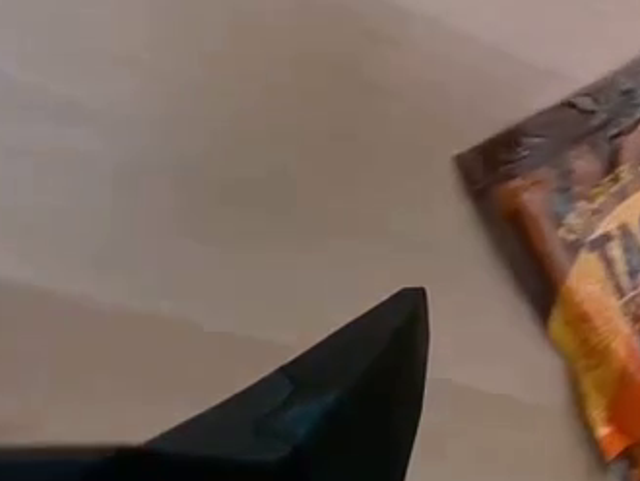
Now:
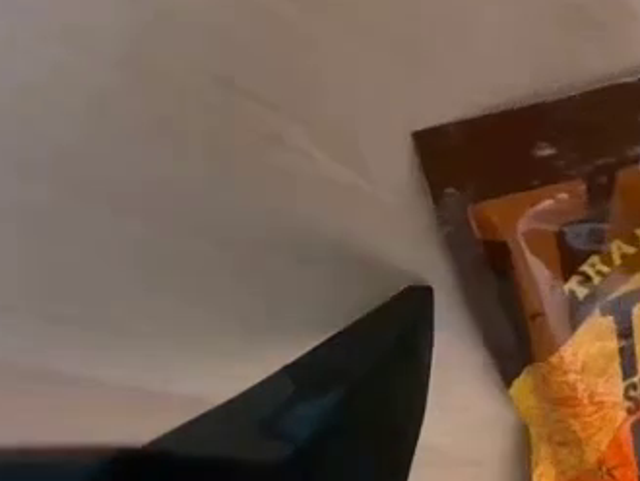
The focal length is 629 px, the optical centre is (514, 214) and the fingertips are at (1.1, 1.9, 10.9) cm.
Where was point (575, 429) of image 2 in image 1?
[594, 346]
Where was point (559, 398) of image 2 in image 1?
[576, 315]
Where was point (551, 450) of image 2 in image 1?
[592, 378]
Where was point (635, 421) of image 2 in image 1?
[638, 332]
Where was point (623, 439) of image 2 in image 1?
[630, 349]
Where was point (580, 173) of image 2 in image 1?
[546, 162]
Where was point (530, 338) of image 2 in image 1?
[549, 275]
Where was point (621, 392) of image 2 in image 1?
[620, 308]
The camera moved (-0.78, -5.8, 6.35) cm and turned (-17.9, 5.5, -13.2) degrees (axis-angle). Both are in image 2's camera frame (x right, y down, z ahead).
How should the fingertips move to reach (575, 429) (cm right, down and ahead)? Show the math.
Same point in image 1: (594, 346)
Lens distortion: small
With the camera's turn undone = (594, 346) rotated by (17.9, -5.5, 13.2) degrees = (523, 156)
Parallax in y = 156 − 429 = -273 px
Pixels from centre = 156 − 214 = -58 px
Depth = (focal length × move down − pixels from centre × move ahead) / parallax = (629 × (-5.8) − (-58) × 6.35) / (-273) = (-3648.2 − (-368.3)) / (-273) = -3279.9 / (-273) = 12.0 cm
Right of the camera = (x − centre x) × depth / focal length = (575 − 514) × 12.0 / 629 = 1.2 cm
Down from the camera = (y − centre y) × depth / focal length = (429 − 214) × 12.0 / 629 = 4.1 cm
From the fingertips = (right, down, depth) − fingertips = (1.2, 4.1, 12.0) − (1.1, 1.9, 10.9) = (0.1, 2.2, 1.1) cm
Between the fingers? no
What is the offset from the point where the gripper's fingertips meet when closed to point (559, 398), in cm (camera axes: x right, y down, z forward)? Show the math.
Same point in image 1: (576, 315)
Lens distortion: small
With the camera's turn undone = (576, 315) rotated by (17.9, -5.5, 13.2) degrees = (514, 123)
Parallax in y = 123 − 398 = -275 px
Pixels from centre = 123 − 214 = -91 px
Depth = (focal length × move down − pixels from centre × move ahead) / parallax = (629 × (-5.8) − (-91) × 6.35) / (-275) = (-3648.2 − (-577.85)) / (-275) = -3070.35 / (-275) = 11.2 cm
Right of the camera = (x − centre x) × depth / focal length = (559 − 514) × 11.2 / 629 = 0.8 cm
Down from the camera = (y − centre y) × depth / focal length = (398 − 214) × 11.2 / 629 = 3.3 cm
From the fingertips = (right, down, depth) − fingertips = (0.8, 3.3, 11.2) − (1.1, 1.9, 10.9) = (-0.3, 1.4, 0.3) cm
Between the fingers? maybe
